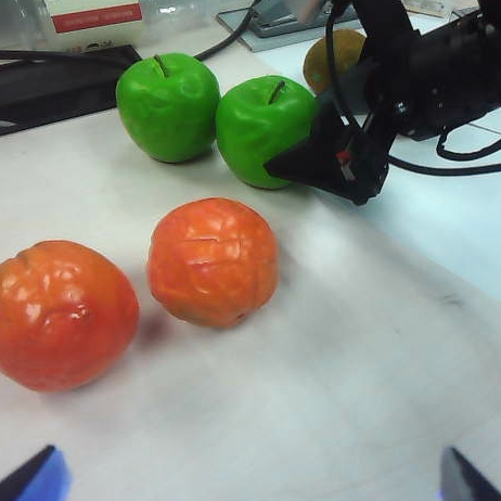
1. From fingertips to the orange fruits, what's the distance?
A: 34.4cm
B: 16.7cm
B
